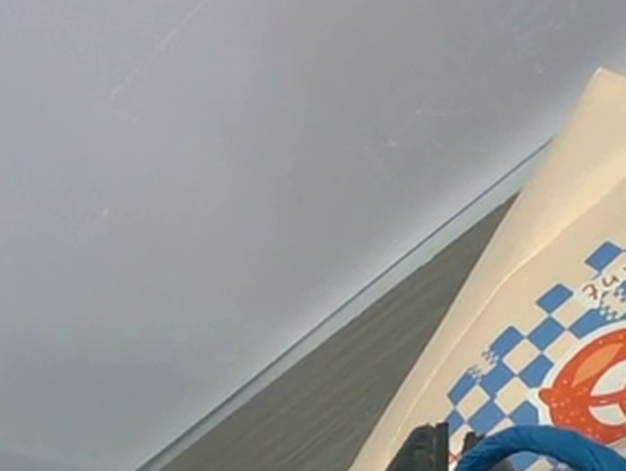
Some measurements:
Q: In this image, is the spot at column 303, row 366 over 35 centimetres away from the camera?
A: Yes
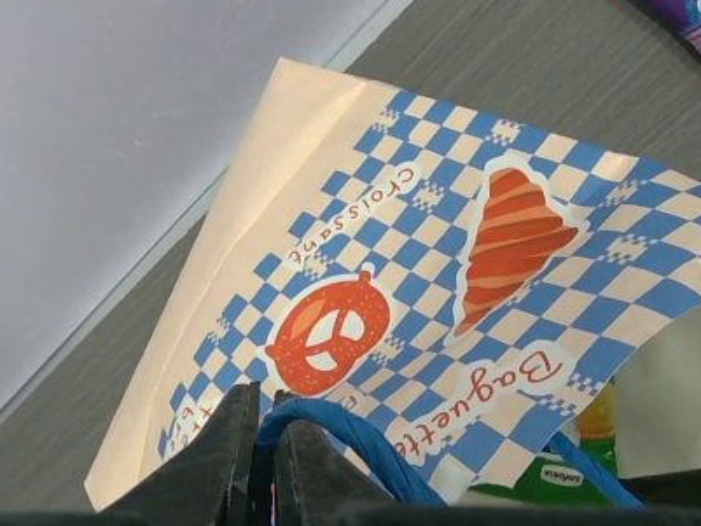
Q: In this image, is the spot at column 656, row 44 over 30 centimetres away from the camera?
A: Yes
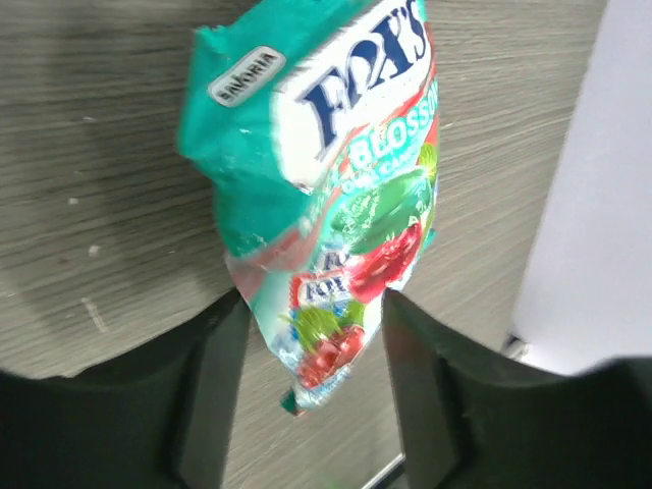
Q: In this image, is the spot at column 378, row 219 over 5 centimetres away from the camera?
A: Yes
